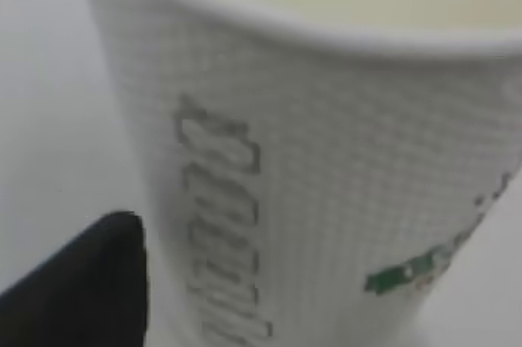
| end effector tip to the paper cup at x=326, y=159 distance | 38 millimeters |
